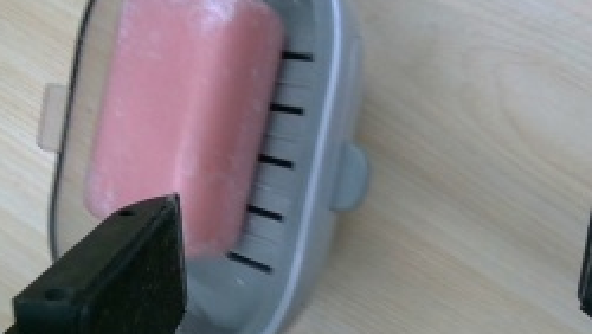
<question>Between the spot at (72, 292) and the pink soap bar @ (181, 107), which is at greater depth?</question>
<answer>The pink soap bar @ (181, 107) is the more distant one.</answer>
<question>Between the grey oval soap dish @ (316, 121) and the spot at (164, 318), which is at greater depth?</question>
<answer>The grey oval soap dish @ (316, 121) is the more distant one.</answer>
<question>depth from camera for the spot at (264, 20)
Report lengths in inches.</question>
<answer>I'd estimate 6.1 inches.</answer>
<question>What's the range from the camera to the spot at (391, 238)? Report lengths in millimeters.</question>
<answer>It's 197 millimeters away.</answer>
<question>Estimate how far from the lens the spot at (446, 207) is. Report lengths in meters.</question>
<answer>About 0.193 meters.</answer>
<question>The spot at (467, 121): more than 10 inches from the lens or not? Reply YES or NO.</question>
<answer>NO.</answer>
